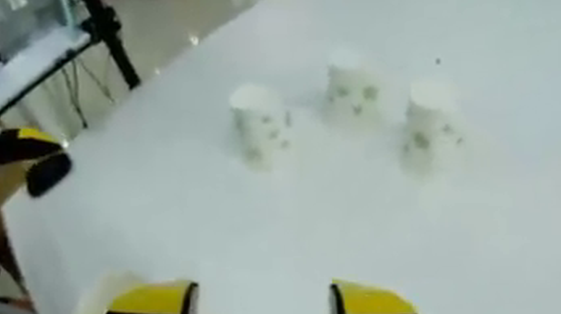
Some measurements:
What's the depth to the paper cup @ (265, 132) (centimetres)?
Roughly 35.2 cm.

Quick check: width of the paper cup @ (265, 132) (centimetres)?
Roughly 6.2 cm.

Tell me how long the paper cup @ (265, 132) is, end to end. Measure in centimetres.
Roughly 9.2 cm.

